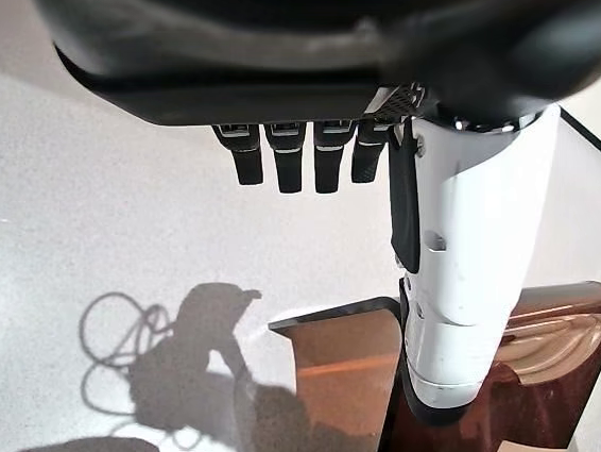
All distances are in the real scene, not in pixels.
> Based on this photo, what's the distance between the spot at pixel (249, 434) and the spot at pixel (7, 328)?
13 inches
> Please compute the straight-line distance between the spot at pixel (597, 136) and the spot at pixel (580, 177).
Around 14 inches.
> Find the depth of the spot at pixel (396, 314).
About 9 inches.
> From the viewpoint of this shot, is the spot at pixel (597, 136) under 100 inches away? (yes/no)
Yes.
